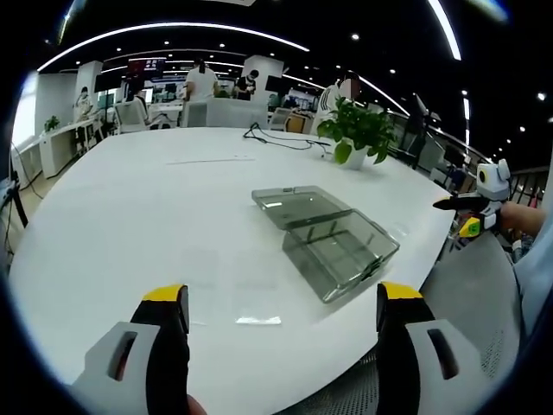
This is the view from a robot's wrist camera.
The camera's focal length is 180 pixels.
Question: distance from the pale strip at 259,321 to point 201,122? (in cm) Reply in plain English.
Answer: Roughly 178.4cm.

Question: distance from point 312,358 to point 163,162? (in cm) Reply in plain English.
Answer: Roughly 56.1cm.

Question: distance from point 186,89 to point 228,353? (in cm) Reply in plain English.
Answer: Roughly 248.4cm.

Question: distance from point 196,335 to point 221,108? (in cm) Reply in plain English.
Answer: Roughly 119.1cm.

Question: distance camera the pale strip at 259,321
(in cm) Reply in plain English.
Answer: The camera is 16.4cm from the pale strip at 259,321.

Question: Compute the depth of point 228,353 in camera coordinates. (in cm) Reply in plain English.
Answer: Around 12.6cm.

